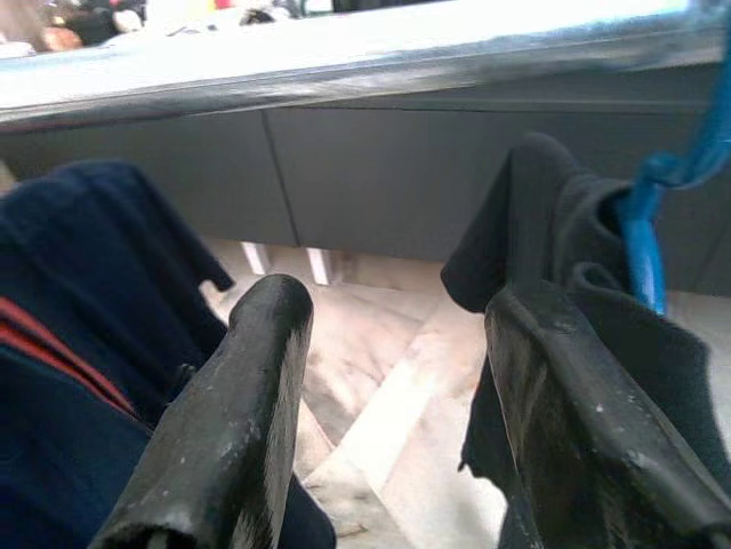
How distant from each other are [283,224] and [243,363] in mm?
940

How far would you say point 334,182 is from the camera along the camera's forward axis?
2.862 feet

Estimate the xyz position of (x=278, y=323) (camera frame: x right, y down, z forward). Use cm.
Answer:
(-1.4, 0.8, 7.7)

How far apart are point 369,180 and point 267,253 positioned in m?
0.520

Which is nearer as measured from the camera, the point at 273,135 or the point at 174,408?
the point at 174,408

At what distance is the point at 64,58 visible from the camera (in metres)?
0.114

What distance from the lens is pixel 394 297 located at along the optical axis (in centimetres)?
115.1

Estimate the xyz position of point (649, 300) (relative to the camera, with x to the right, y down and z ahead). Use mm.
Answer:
(70, 5, 111)

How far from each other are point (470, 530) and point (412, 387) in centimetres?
29.1

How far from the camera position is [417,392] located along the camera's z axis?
0.962m

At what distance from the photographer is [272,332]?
0.074 metres

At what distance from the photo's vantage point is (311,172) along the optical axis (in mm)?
871

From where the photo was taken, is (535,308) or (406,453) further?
(406,453)

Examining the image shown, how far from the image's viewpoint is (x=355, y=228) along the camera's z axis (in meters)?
0.937

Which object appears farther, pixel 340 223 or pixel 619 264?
pixel 340 223

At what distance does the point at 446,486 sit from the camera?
0.823 meters

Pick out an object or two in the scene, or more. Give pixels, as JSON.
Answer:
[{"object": "blue hanger", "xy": [648, 246]}]

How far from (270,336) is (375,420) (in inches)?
35.62
